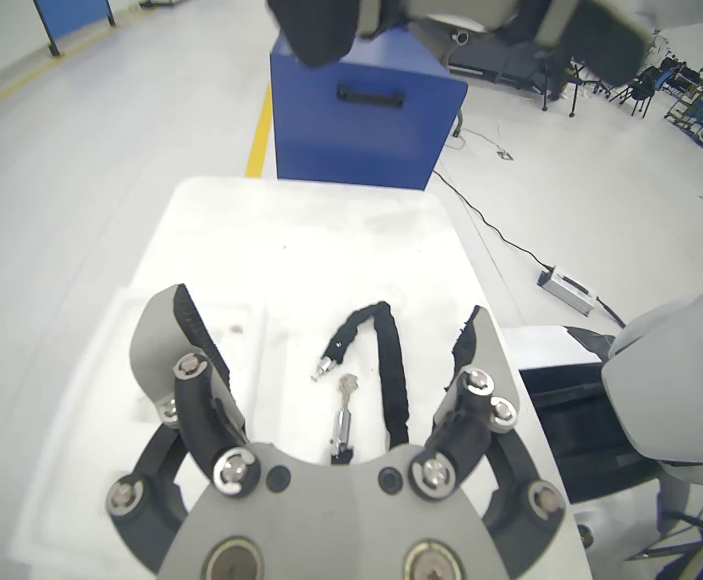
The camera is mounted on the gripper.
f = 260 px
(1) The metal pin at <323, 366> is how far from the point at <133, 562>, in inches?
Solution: That's roughly 10.4 inches.
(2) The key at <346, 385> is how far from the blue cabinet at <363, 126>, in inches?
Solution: That's roughly 21.6 inches.
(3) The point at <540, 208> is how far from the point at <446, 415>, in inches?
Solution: That's roughly 92.9 inches.
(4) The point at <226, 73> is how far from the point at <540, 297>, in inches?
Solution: That's roughly 126.1 inches.
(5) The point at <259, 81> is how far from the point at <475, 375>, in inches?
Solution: That's roughly 123.3 inches.
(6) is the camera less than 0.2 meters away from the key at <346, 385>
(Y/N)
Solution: N
